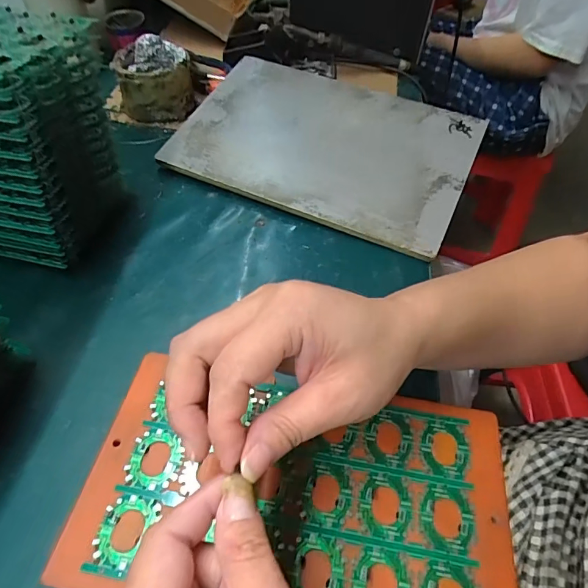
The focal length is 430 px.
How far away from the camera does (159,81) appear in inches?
18.33

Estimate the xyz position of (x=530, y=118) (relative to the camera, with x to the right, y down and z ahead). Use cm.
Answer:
(49.2, -36.5, 89.6)

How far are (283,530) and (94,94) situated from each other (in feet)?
1.153

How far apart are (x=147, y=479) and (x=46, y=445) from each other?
0.077 meters

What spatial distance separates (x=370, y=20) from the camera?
0.755 meters

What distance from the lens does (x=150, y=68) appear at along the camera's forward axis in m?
0.481

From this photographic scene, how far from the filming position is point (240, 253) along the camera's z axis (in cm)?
38.7

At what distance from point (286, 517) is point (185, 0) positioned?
635mm

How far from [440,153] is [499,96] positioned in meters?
0.608

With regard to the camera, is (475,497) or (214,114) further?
(214,114)

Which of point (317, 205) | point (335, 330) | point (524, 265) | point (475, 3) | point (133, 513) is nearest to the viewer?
point (335, 330)

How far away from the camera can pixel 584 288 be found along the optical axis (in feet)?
0.971

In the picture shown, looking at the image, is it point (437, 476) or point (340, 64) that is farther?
point (340, 64)

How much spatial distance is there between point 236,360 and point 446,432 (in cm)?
16.3

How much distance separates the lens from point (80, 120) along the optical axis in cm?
34.3

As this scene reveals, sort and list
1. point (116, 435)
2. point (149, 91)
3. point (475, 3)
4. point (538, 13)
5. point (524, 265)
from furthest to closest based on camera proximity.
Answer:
1. point (475, 3)
2. point (538, 13)
3. point (149, 91)
4. point (524, 265)
5. point (116, 435)

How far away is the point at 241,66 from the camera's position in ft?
1.758

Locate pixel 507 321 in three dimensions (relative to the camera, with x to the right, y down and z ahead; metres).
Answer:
(0.130, 0.017, 0.263)

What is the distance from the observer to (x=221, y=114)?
1.579 ft

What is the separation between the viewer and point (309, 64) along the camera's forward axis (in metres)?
0.596

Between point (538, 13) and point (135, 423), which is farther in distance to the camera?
point (538, 13)

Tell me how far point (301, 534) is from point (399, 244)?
0.821ft

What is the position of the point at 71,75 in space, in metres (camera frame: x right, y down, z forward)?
(-0.165, -0.163, 0.320)
